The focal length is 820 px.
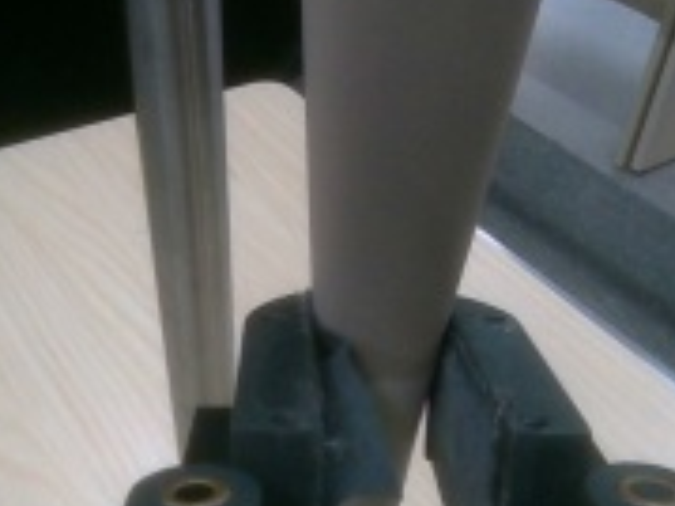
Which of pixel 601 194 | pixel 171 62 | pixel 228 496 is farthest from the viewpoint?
pixel 601 194

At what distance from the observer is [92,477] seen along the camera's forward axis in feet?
1.322

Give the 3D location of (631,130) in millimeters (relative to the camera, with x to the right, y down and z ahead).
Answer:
(631, -261, 1814)

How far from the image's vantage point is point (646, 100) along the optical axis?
1.754 meters

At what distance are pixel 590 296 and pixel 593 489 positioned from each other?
5.053ft

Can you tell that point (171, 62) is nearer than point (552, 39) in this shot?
Yes

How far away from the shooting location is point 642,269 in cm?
161.4

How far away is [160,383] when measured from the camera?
455 millimetres

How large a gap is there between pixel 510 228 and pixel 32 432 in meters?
1.381

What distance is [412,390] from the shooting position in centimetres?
10.1

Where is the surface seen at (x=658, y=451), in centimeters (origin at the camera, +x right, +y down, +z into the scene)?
(17.3, 10.8, 44.6)

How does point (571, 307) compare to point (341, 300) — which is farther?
point (571, 307)

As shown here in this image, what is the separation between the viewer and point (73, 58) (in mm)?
762

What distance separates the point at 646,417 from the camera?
46.5 centimetres

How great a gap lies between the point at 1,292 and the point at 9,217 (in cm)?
7.9

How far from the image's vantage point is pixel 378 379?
0.097 m

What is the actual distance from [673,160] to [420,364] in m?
1.974
